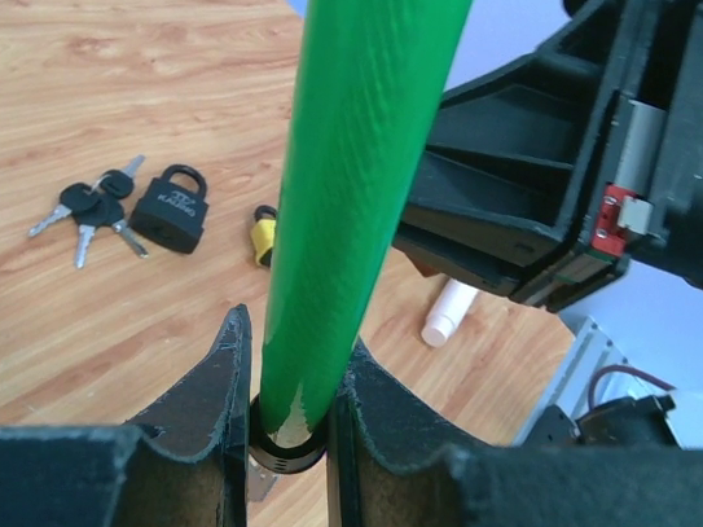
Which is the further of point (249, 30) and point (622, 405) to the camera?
point (249, 30)

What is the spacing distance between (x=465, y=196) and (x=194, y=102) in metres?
0.465

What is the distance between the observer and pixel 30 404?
1.066 feet

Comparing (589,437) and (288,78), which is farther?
(288,78)

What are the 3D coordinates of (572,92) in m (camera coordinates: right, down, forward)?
(0.067, -0.052, 0.176)

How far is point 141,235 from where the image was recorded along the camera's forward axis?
1.436 feet

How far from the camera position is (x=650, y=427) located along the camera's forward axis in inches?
17.71

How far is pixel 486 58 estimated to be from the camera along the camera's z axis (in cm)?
74.5

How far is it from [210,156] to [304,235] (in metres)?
0.491

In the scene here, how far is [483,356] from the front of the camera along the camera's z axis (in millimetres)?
609

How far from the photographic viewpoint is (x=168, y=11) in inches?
24.52

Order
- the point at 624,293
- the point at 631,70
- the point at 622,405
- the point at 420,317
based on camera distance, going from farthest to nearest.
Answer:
the point at 624,293, the point at 420,317, the point at 622,405, the point at 631,70

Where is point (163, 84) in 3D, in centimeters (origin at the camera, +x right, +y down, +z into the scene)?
(-19.1, -18.2, 55.1)

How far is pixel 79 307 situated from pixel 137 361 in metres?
0.056

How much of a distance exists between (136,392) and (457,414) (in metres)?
0.302

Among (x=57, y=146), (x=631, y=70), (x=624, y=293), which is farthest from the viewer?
(x=624, y=293)

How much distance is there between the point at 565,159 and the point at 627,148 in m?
0.017

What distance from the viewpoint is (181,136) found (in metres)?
0.525

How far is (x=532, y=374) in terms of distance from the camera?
0.642 meters

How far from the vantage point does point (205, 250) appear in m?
0.469

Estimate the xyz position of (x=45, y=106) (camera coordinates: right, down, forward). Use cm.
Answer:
(-25.9, -13.3, 45.0)

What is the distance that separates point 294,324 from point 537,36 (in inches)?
28.39

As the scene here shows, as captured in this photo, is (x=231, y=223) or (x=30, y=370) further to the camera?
(x=231, y=223)
